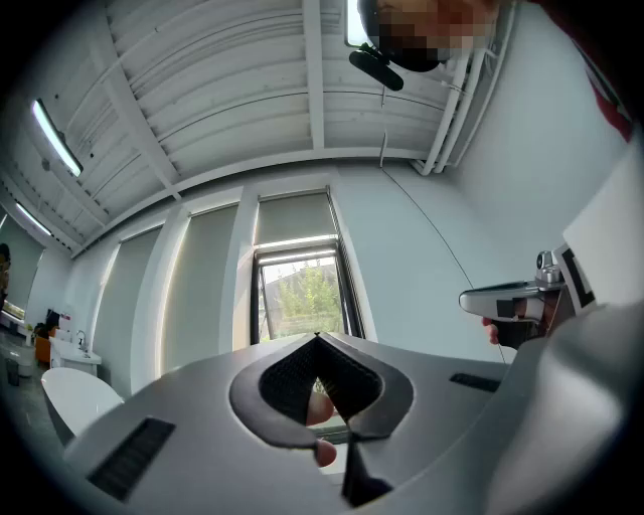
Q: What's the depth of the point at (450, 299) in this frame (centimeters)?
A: Approx. 73.5 cm
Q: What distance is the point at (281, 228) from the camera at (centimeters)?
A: Approx. 128.0 cm
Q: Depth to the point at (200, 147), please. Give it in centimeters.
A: Approx. 109.0 cm
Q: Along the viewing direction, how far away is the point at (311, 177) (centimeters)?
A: Approx. 135.9 cm
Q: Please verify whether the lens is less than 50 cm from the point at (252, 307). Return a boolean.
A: False
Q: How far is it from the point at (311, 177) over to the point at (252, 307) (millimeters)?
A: Approx. 1246 mm
